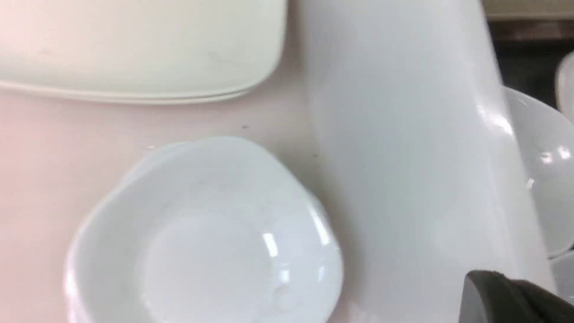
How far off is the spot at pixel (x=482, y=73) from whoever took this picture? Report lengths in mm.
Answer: 249 mm
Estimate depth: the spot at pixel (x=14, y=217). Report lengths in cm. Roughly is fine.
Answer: 29 cm
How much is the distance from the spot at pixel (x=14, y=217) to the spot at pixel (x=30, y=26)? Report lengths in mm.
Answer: 113 mm
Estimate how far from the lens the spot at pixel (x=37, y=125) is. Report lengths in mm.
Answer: 314 mm
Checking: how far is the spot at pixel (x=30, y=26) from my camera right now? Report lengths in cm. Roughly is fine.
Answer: 32 cm
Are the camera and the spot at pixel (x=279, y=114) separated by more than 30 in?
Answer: no
